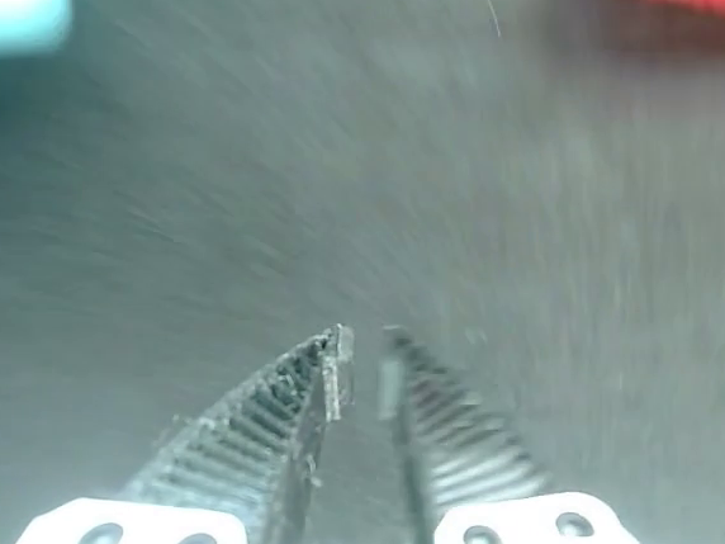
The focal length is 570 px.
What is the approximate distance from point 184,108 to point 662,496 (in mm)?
173

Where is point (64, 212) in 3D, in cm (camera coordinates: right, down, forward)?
(-8.4, -1.7, 16.4)

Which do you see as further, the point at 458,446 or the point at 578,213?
the point at 578,213

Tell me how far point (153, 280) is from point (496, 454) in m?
0.112

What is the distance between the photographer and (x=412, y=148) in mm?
156

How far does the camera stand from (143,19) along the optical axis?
0.512 feet

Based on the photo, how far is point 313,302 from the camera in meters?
0.165

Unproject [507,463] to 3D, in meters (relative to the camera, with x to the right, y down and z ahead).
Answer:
(0.023, 0.030, 0.090)

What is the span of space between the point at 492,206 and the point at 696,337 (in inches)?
2.70

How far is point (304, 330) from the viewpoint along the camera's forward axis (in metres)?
0.165

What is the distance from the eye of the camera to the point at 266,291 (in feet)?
0.542

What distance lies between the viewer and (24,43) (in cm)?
15.8

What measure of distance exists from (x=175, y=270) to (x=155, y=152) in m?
0.033

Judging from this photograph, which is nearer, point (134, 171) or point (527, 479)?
point (527, 479)

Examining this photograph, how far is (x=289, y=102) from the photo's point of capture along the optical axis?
15.4cm

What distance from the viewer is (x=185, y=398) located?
0.169 metres

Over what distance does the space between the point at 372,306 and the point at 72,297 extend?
0.085 m

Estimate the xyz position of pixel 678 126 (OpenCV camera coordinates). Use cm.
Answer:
(8.6, -3.9, 15.4)

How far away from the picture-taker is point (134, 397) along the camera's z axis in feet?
0.556

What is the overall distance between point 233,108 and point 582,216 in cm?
10.0
